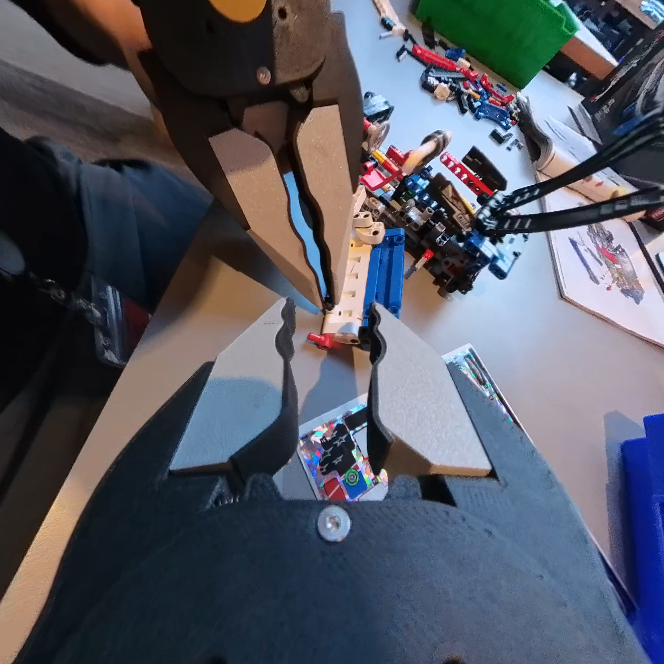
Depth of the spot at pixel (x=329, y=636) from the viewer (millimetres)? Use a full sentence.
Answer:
The distance from the camera to the spot at pixel (x=329, y=636) is 38mm.
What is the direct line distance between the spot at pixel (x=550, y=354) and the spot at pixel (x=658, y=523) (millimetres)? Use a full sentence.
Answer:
The distance from the spot at pixel (x=550, y=354) to the spot at pixel (x=658, y=523) is 127mm.
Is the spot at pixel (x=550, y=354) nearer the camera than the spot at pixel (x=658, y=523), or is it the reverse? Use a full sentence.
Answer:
Comparing how far the spot at pixel (x=550, y=354) and the spot at pixel (x=658, y=523) are from the camera, the nearer is the spot at pixel (x=658, y=523).
